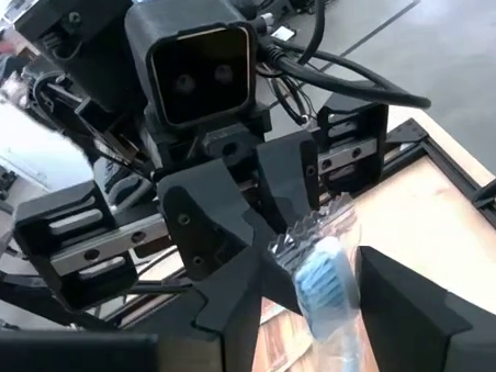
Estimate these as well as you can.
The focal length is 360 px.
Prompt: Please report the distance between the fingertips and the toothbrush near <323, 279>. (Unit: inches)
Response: 0.7

